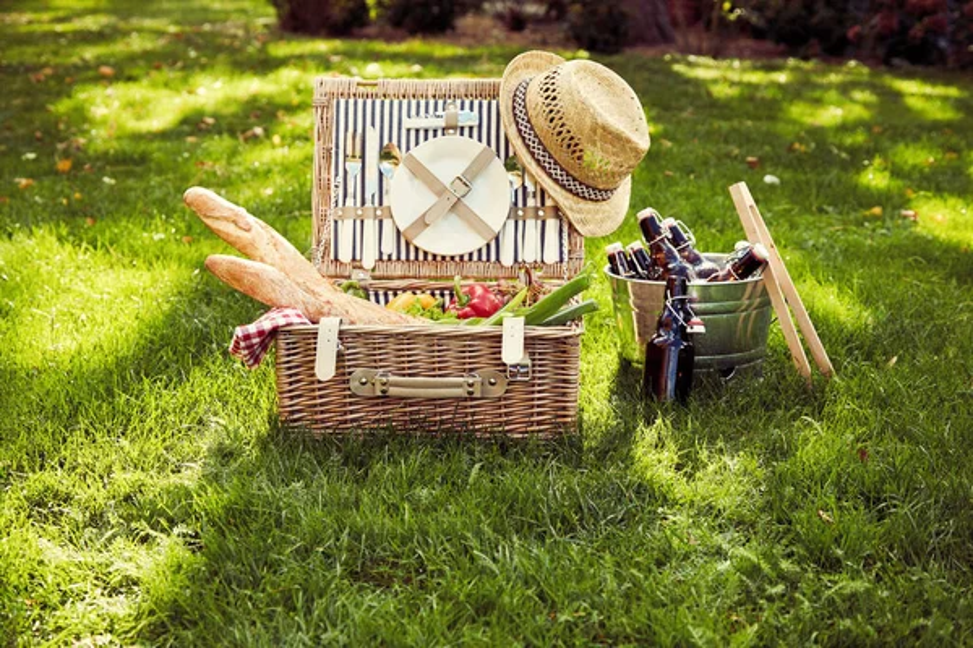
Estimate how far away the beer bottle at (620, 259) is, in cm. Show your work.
Edge pixels: (612, 243), (626, 277)
Real size ≈ 11.2 cm
Size in pixels = √((626 - 612)² + (277 - 243)²) = 37 px
Focal length ≈ 1060 px
Distance from the camera = focal length × real size / size in pixels = 1060 × 11.2 / 37 = 320.9 cm
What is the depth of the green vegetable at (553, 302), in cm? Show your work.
Edge pixels: (525, 323), (591, 278)
Real size ≈ 21.8 cm
Size in pixels = √((591 - 525)² + (323 - 278)²) = 80 px
Distance from the camera = focal length × real size / size in pixels = 1060 × 21.8 / 80 = 288.9 cm
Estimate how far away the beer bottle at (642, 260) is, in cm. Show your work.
Edge pixels: (633, 241), (650, 279)
Real size ≈ 12.7 cm
Size in pixels = √((650 - 633)² + (279 - 241)²) = 42 px
Distance from the camera = focal length × real size / size in pixels = 1060 × 12.7 / 42 = 320.5 cm
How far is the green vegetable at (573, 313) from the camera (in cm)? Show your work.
Edge pixels: (541, 324), (595, 301)
Real size ≈ 15.9 cm
Size in pixels = √((595 - 541)² + (324 - 301)²) = 59 px
Distance from the camera = focal length × real size / size in pixels = 1060 × 15.9 / 59 = 285.7 cm
